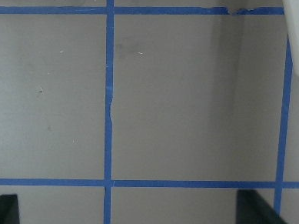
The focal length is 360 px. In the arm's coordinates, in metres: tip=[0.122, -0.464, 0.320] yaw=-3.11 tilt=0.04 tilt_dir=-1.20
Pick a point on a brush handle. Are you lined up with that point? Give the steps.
Brush handle: pixel (297, 1)
Spot straight below the gripper: (112, 97)
Gap right in the picture ≈ 0.205 m
Gap up in the picture ≈ 0.115 m
Picture right, in the arm's axes = (cos(yaw), sin(yaw)) = (cos(-3.11), sin(-3.11)) = (-1.000, -0.032)
Picture up, in the arm's axes = (-sin(yaw), cos(yaw)) = (0.032, -1.000)
Move = gap right × picture right + gap up × picture up = 0.205 × (-1.000, -0.032) + 0.115 × (0.032, -1.000) = (-0.201, -0.122) m
Goal = tip + move = (0.122, -0.464) + (-0.201, -0.122) = (-0.079, -0.586) m
Length of the move = √((-0.201)² + (-0.122)²) = 0.235 m
Lined up (within 0.02 m)? 0.235 ≥ 0.02, so no
